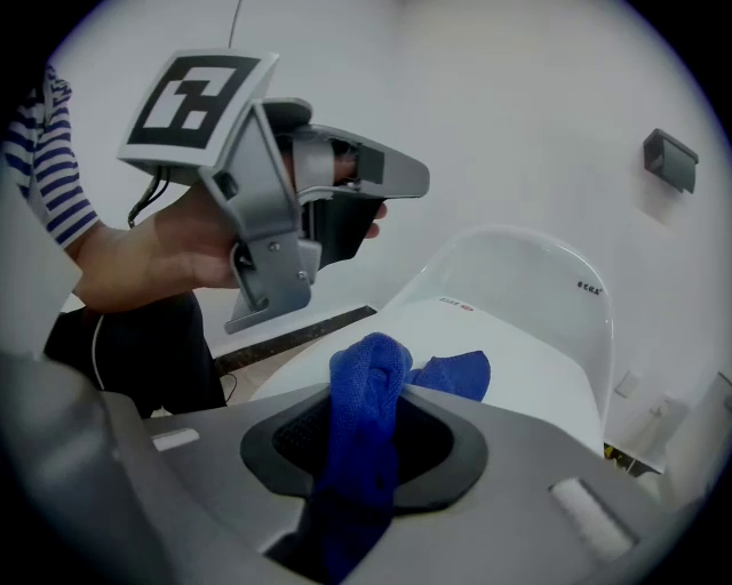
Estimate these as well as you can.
For the surface at column 485, row 347 and the surface at column 368, row 150, which is farther from the camera?
the surface at column 485, row 347

For the surface at column 283, row 304 and the surface at column 319, row 302, which is farther from the camera?
the surface at column 319, row 302

For the surface at column 297, row 328 and the surface at column 381, row 254, which is farther from the camera?
the surface at column 381, row 254

need distance the surface at column 485, row 347 to the surface at column 381, row 254
Measure in centimeters.
75.8 centimeters

Please compute the straight-line distance between the surface at column 297, row 328 and the surface at column 212, row 291. Measure in centimeters.
38.3 centimeters

What's the length of the vector from the surface at column 368, row 150 to the surface at column 283, row 304, in centimeters?
12.4 centimeters

From where this photo was taken, how far away is the surface at column 212, row 291, in centimeters?
47.5 centimeters

